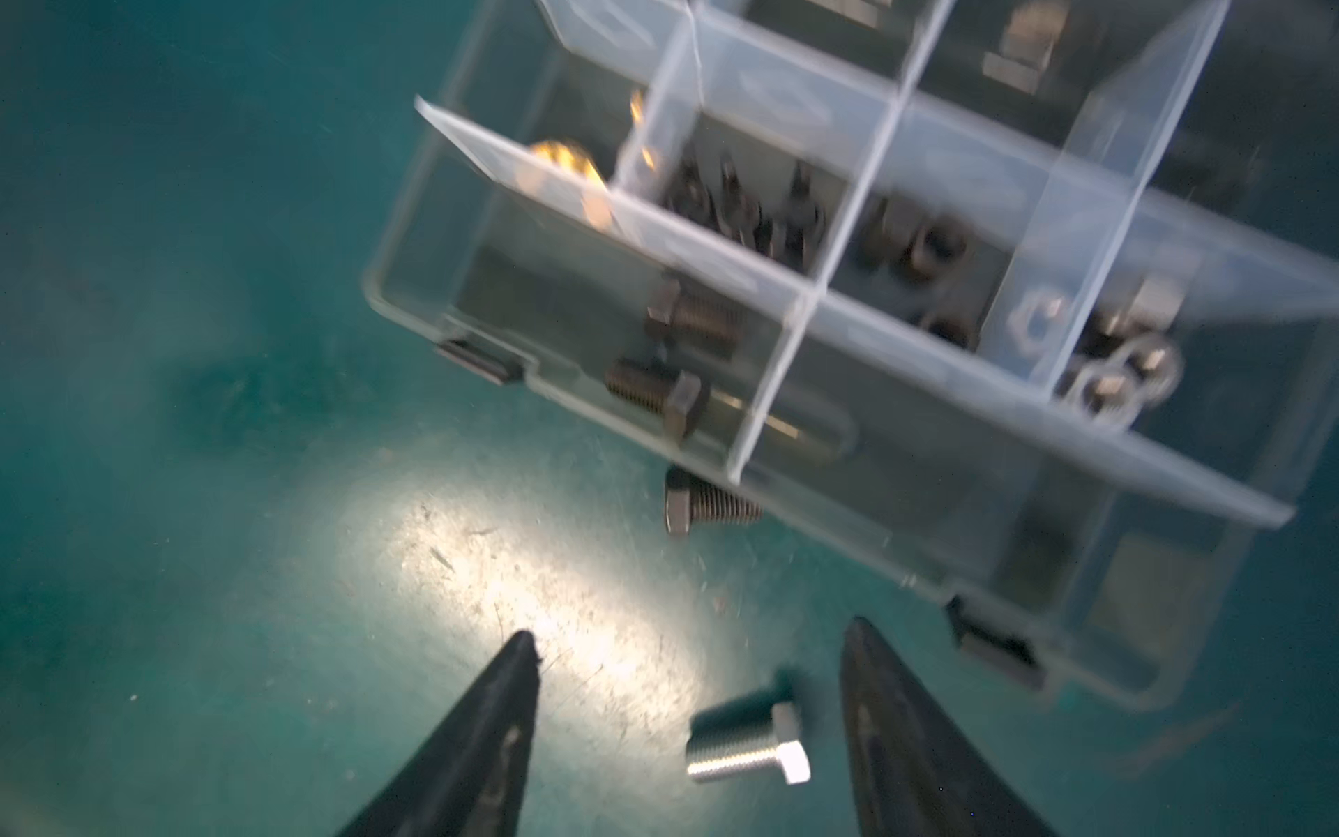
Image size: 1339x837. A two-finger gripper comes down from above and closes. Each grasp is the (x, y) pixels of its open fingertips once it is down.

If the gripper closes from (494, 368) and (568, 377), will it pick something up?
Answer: No

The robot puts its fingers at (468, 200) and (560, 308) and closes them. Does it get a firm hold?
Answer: No

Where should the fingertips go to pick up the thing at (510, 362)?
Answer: [[500, 405], [534, 326]]

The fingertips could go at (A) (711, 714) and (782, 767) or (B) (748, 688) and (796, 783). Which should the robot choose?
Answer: B

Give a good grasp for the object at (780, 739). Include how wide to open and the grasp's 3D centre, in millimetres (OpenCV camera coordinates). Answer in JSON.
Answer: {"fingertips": [[727, 700], [765, 782]], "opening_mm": 35, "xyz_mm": [34, 132, 198]}

